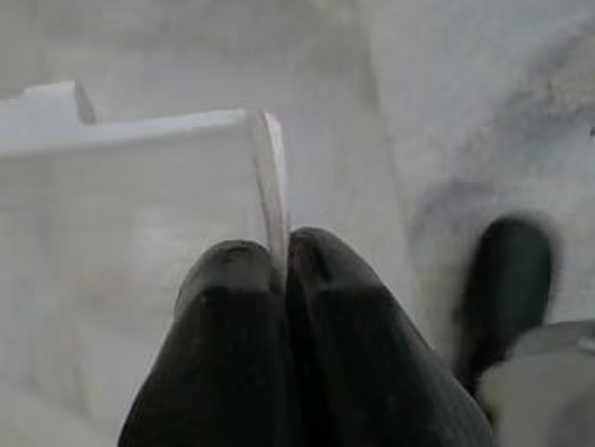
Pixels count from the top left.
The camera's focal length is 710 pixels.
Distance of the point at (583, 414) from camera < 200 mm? No.
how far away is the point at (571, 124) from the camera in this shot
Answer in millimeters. Somewhere near 646 mm.
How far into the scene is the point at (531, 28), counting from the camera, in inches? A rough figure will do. Roughly 26 in.
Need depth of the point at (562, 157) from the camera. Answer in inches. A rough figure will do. Its depth is about 25 in.
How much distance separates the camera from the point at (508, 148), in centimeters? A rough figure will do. About 65 cm.
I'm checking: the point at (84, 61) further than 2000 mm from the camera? No.
